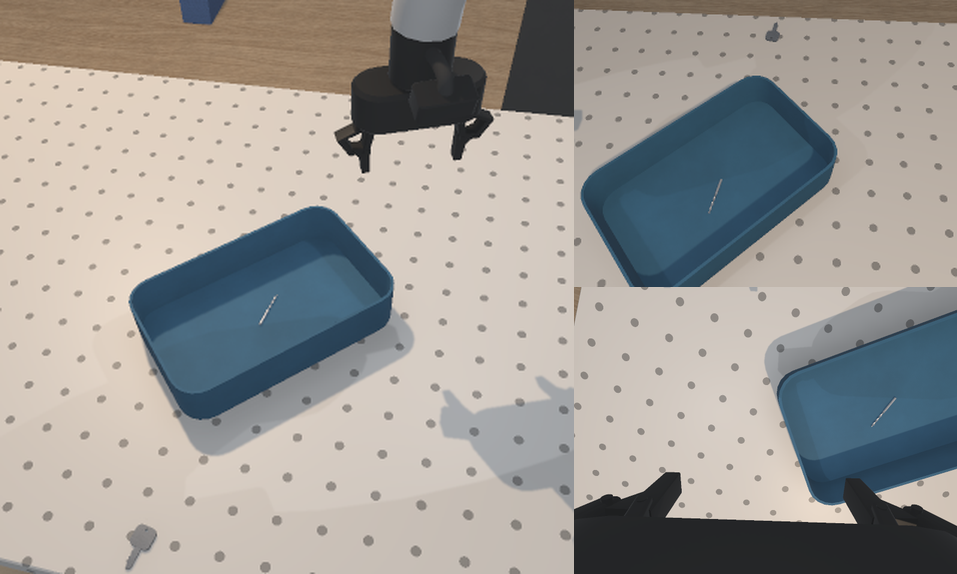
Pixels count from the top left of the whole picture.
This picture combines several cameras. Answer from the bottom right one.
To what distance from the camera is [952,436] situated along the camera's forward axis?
351mm

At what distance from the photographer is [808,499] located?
386mm

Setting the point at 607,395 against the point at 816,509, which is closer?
the point at 607,395

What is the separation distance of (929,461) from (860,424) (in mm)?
108

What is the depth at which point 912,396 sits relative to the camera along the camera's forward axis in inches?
13.22

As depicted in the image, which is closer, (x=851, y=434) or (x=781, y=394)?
(x=781, y=394)

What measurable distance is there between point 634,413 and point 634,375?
0.058m

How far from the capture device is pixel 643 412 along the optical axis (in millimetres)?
350

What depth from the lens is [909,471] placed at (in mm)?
324

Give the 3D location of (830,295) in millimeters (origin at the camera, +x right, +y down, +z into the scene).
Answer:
(87, -180, 305)

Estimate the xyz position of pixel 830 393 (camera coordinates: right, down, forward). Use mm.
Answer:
(96, -55, 336)

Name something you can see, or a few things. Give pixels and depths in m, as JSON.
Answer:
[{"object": "bin", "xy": [859, 397], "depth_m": 0.337}]

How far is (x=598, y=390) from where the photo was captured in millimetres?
341

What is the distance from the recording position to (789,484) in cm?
37.9

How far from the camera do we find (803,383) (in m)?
0.332

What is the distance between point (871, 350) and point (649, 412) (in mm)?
338

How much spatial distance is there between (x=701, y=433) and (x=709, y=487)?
0.094 meters

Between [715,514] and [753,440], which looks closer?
[753,440]
